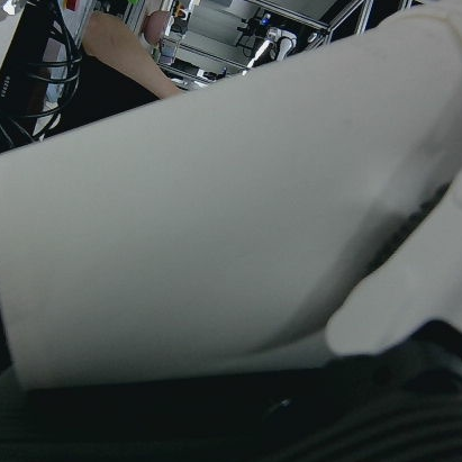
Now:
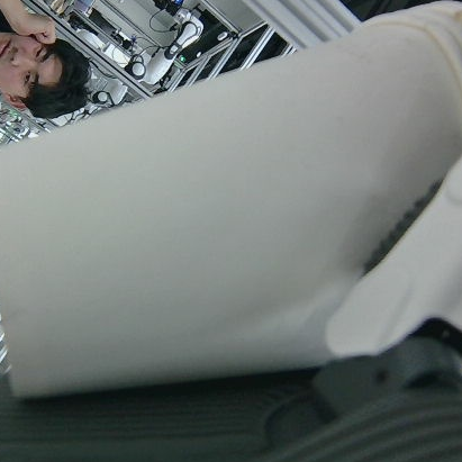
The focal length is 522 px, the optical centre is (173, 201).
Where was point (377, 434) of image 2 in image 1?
on the gripper
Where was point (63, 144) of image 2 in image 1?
moved
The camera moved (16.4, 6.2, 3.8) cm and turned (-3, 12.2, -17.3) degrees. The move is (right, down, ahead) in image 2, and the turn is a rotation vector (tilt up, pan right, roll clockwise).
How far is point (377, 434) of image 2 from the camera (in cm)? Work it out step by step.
In image 1: it moves with the camera, so can't triangulate
Depth by eye: about 7.0 cm
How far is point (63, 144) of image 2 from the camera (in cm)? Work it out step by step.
In image 1: it moved, so can't triangulate
Depth by eye: about 10.2 cm
